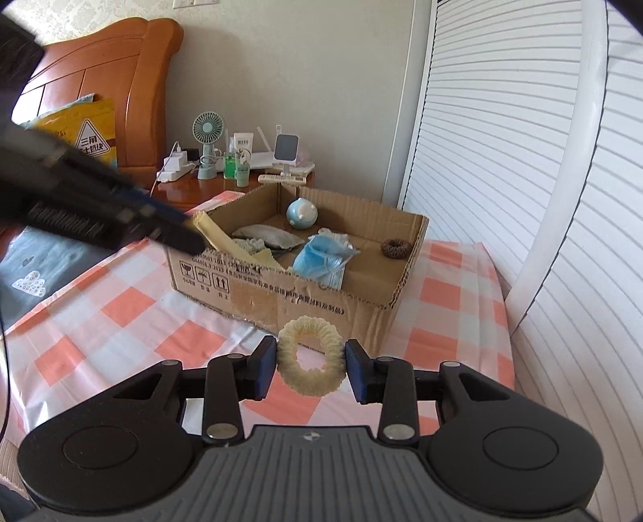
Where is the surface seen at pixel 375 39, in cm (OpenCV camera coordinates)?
(20.4, -78.3, 75.9)

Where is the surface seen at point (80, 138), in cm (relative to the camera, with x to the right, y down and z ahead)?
(-59.5, -34.7, 52.9)

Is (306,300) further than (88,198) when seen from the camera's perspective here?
Yes

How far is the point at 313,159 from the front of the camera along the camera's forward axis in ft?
3.339

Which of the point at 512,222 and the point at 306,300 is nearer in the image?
the point at 306,300

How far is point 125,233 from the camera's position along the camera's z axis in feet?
0.326

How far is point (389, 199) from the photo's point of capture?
1082mm

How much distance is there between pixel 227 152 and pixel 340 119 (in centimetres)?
40.8

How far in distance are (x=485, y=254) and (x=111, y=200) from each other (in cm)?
55.5

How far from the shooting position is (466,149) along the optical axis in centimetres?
58.2

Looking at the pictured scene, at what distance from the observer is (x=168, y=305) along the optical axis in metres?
0.315

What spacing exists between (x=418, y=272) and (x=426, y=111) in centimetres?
68.7

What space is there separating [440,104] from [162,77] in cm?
84.2

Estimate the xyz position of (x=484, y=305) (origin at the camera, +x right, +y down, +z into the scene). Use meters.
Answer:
(0.230, 0.042, 0.358)

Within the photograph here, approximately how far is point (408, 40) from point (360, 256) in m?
0.875

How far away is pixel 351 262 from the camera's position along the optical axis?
39.5cm

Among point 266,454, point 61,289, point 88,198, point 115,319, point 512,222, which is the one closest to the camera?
point 266,454

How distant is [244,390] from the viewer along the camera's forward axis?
0.098 meters

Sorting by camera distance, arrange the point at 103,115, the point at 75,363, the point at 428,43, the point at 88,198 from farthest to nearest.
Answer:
the point at 428,43, the point at 103,115, the point at 75,363, the point at 88,198

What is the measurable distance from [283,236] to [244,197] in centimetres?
8.8

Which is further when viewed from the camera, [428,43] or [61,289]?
[428,43]

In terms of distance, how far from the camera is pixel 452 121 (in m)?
0.643

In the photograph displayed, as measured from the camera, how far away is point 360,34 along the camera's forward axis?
29.56 inches
